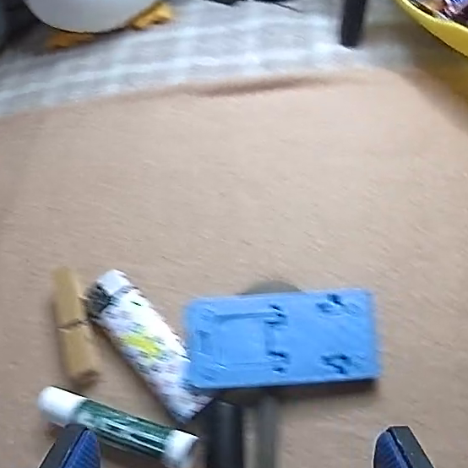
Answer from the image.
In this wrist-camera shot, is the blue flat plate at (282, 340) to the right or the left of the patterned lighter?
right
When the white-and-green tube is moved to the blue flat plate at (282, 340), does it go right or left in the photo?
right
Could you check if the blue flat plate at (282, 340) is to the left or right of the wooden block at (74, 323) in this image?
right
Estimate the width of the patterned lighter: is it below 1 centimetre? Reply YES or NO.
NO
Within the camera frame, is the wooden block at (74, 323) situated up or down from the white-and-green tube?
up
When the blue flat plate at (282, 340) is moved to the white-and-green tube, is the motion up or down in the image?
down
